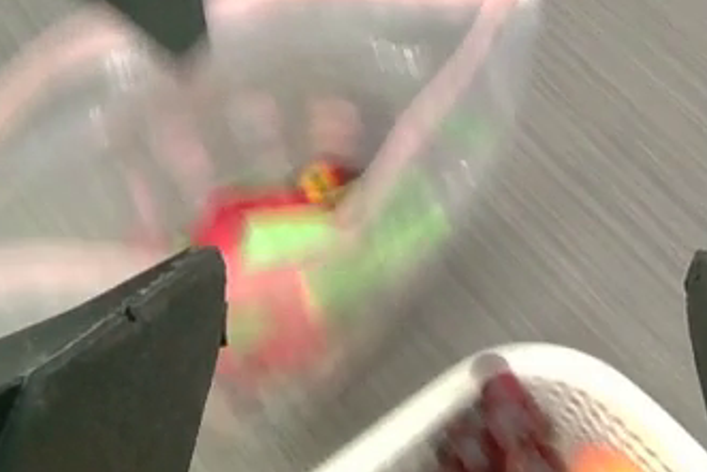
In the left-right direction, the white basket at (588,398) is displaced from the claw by 2.6 inches right.
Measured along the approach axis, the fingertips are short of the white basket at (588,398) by 4.2 inches.
